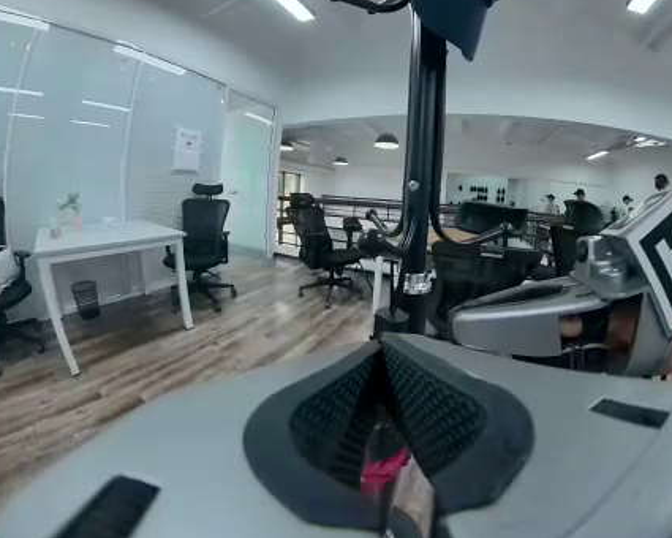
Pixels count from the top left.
Operator: Am I right that the point at (457, 95) is closer to the camera than the point at (356, 154), or not? Reply YES or NO.
Robot: YES
Operator: Am I right that the point at (437, 193) is closer to the camera than the point at (168, 247), or not? Reply YES or NO.
Robot: YES
Operator: Am I right that the point at (524, 121) is closer to the camera than the point at (298, 144), or not? Reply YES or NO.
Robot: YES
Operator: Would you say the point at (185, 117) lies more than 1 m from where the camera is? Reply YES or NO.
Robot: YES
Operator: What distance is there between the point at (437, 193) and the point at (356, 154)? Measure in m. No need to be exact. Leave out the unit.
Robot: 4.2
Operator: distance from the point at (524, 121) to the point at (168, 247)? Measure in m. No need to be exact. Leave out the unit.
Robot: 4.1
